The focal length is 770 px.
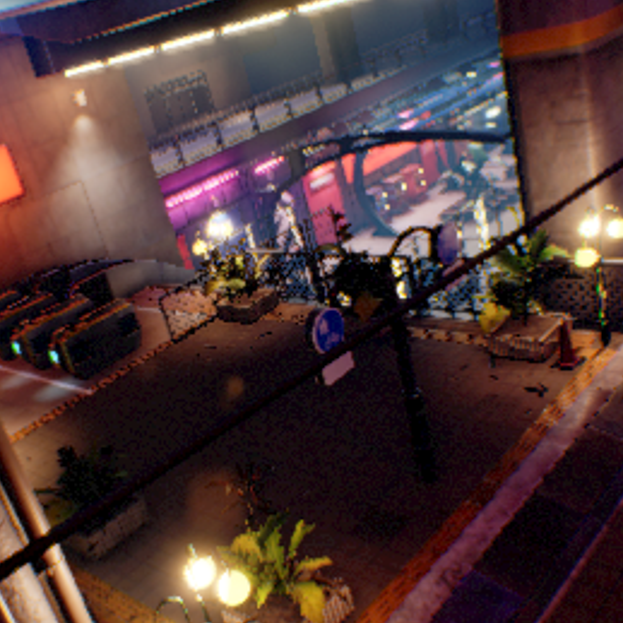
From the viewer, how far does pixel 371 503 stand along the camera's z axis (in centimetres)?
1053

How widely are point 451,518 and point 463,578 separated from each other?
44.8 inches

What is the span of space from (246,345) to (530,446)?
7227mm

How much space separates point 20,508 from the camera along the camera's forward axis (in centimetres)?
623

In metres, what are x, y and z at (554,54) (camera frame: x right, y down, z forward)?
(3.79, -4.07, 12.82)

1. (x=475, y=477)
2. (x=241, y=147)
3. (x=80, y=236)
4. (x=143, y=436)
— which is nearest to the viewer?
(x=475, y=477)

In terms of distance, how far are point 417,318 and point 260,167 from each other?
21.7 m

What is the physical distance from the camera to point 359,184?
40.7 m

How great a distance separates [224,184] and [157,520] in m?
25.9

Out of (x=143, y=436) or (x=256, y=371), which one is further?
(x=256, y=371)

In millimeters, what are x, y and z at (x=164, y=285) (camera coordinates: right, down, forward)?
(-4321, -729, 21950)

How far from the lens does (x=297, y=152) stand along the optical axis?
3288cm

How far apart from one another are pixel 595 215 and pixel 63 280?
15.2m

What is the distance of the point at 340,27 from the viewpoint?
54.6 meters

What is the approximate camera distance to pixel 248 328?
17402 millimetres

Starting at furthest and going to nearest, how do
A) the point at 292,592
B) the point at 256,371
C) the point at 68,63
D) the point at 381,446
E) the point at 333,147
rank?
1. the point at 333,147
2. the point at 68,63
3. the point at 256,371
4. the point at 381,446
5. the point at 292,592

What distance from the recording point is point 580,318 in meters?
14.6

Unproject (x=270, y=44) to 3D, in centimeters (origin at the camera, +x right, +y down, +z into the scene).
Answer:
(-377, -2240, 6568)

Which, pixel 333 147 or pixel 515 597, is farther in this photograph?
pixel 333 147

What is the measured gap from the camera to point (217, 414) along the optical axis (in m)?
13.9

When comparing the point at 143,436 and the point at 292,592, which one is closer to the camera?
the point at 292,592

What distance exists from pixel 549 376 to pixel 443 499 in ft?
11.1

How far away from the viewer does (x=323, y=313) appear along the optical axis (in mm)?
8699
